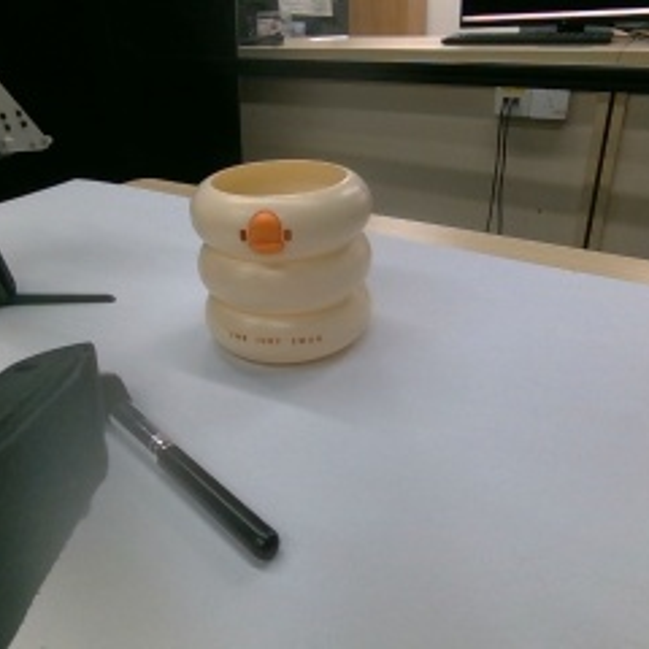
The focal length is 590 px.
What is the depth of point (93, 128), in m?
1.102
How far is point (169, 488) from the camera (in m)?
0.259
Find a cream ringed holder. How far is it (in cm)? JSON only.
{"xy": [277, 252], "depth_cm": 29.8}
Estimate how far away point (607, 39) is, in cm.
148.6
